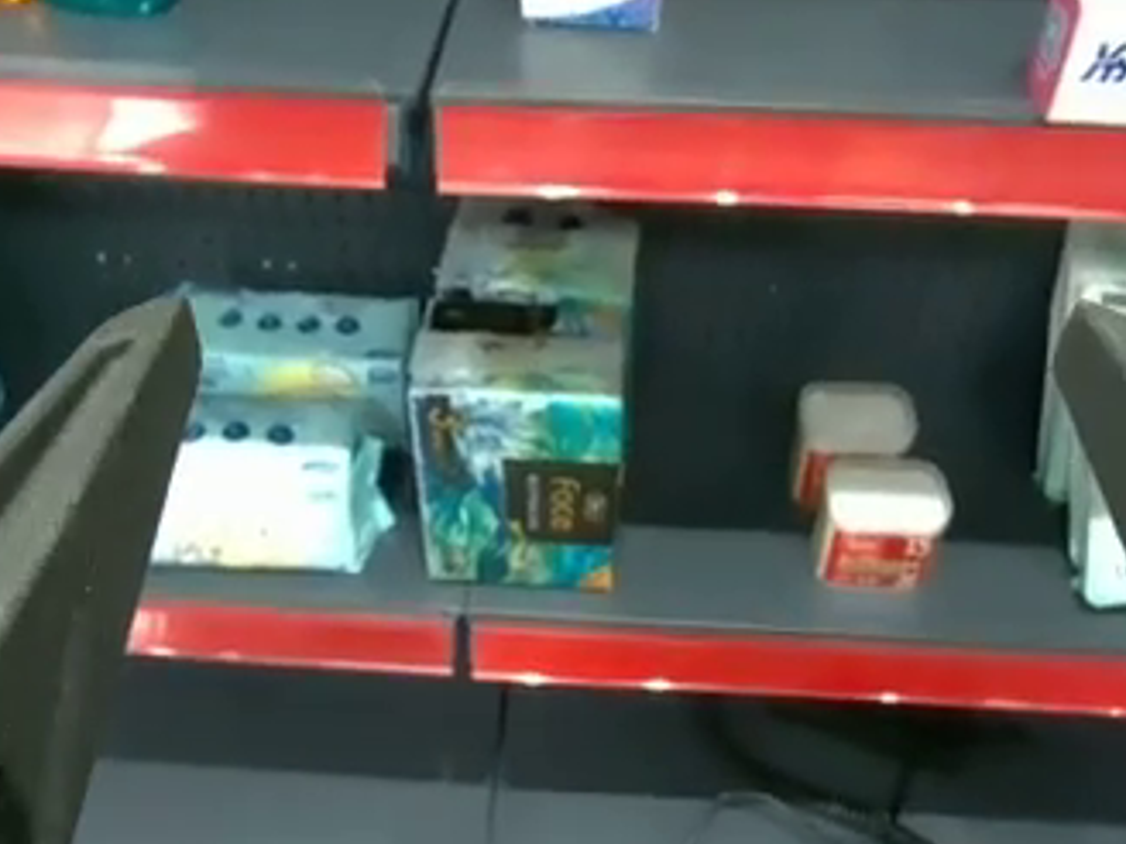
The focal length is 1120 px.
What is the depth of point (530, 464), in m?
0.710
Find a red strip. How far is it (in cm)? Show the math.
Pixel: (684, 156)
Edge pixels: (1042, 218), (1045, 128)
Apparent size = sqrt((1045 - 1042)**2 + (218 - 128)**2) = 90 px
True size ~ 4.0 cm
Distance = focal length * true size / apparent size = 1120 * 4.0 / 90 = 49.8 cm
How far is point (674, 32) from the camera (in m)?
0.567
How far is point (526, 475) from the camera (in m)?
0.717
